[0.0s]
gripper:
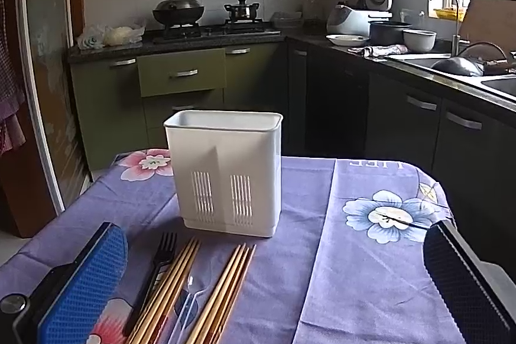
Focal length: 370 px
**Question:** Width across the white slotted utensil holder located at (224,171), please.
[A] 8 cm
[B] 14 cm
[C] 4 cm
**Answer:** B

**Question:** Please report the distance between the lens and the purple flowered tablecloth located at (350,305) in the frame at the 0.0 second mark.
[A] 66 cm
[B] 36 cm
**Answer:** B

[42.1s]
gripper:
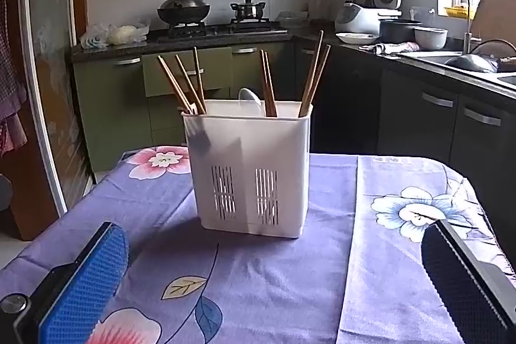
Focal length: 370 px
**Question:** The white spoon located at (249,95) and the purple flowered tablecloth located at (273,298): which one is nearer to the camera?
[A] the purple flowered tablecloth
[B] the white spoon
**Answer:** A

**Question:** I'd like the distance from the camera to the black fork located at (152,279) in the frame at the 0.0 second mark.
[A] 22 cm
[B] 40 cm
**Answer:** B

